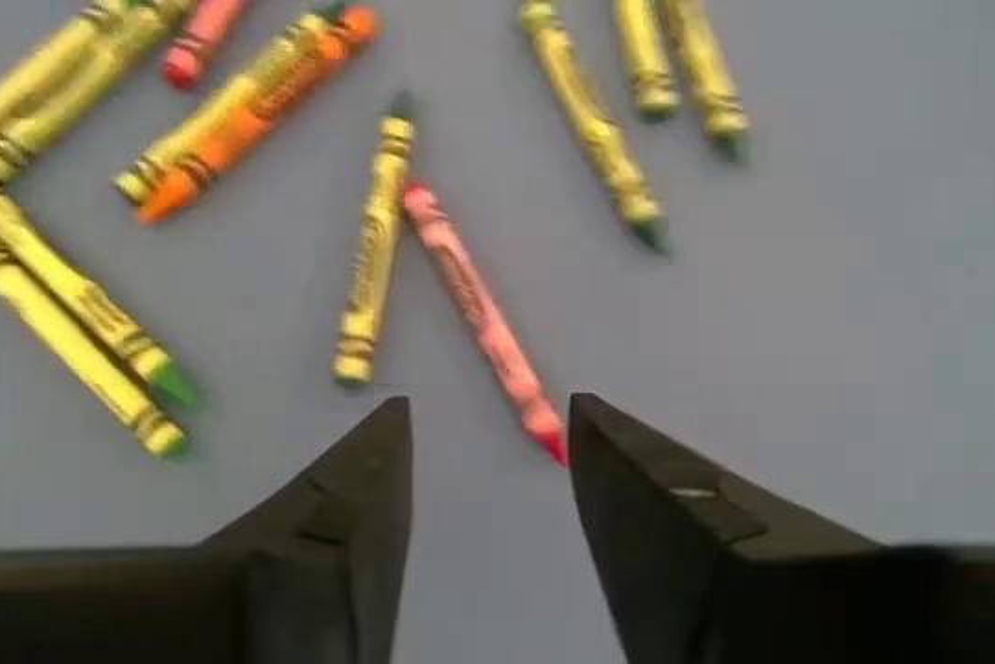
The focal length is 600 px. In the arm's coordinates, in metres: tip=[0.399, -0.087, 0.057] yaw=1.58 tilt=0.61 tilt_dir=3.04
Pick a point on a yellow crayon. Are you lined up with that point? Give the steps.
Yellow crayon: pixel (373, 249)
Spot straight below the gripper: (452, 450)
Error right in the picture: about -0.023 m
Error up in the picture: about 0.055 m
Picture right, in the arm's axes = (cos(yaw), sin(yaw)) = (cos(1.58), sin(1.58)) = (-0.009, 1.000)
Picture up, in the arm's axes = (-sin(yaw), cos(yaw)) = (-1.000, -0.009)
Move = error right * picture right + error up * picture up = -0.023 * (-0.009, 1.000) + 0.055 * (-1.000, -0.009) = (-0.055, -0.023) m
Target = tip + move = (0.399, -0.087) + (-0.055, -0.023) = (0.344, -0.110) m
Distance to move = sqrt((-0.055)^2 + (-0.023)^2) = 0.060 m
Lined up (within 0.02 m)? 0.060 >= 0.02, so no
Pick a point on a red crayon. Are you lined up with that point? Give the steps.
Red crayon: pixel (478, 318)
Spot straight below the gripper: (452, 450)
Error right in the picture: about 0.007 m
Error up in the picture: about 0.037 m
Picture right, in the arm's axes = (cos(yaw), sin(yaw)) = (cos(1.58), sin(1.58)) = (-0.009, 1.000)
Picture up, in the arm's axes = (-sin(yaw), cos(yaw)) = (-1.000, -0.009)
Move = error right * picture right + error up * picture up = 0.007 * (-0.009, 1.000) + 0.037 * (-1.000, -0.009) = (-0.037, 0.007) m
Target = tip + move = (0.399, -0.087) + (-0.037, 0.007) = (0.362, -0.080) m
Distance to move = sqrt((-0.037)^2 + 0.007^2) = 0.038 m
Lined up (within 0.02 m)? 0.038 >= 0.02, so no
